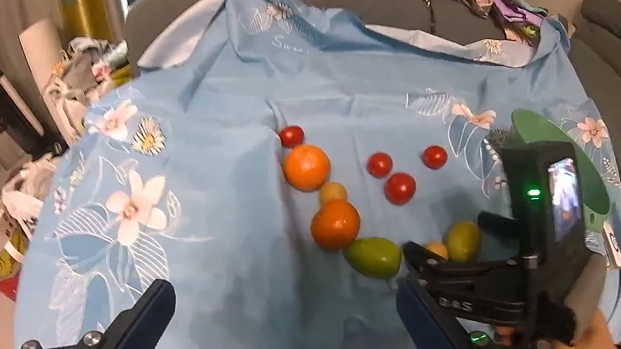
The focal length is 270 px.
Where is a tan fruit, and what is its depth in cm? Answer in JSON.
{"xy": [334, 193], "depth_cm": 23.7}
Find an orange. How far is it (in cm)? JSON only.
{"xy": [335, 224], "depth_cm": 20.5}
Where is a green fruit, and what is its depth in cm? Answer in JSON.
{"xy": [464, 242], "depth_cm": 18.8}
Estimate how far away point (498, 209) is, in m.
0.23
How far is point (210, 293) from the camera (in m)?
0.20
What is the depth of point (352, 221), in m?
0.20
